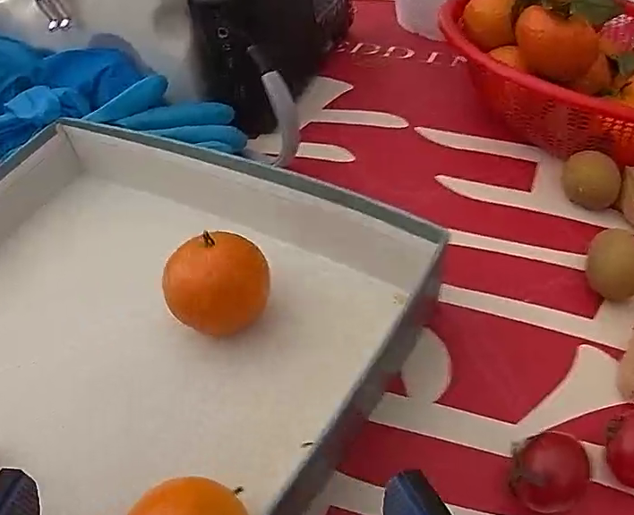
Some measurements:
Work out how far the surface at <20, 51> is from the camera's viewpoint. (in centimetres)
Around 28.0 cm
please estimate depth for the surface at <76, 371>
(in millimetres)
Around 190 mm
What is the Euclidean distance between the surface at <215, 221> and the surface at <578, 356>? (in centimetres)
Around 15.7 cm
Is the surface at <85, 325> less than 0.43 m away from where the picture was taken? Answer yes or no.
Yes
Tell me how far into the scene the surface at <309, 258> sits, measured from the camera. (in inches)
Around 8.6 in
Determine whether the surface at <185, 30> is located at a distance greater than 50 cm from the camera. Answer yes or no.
No
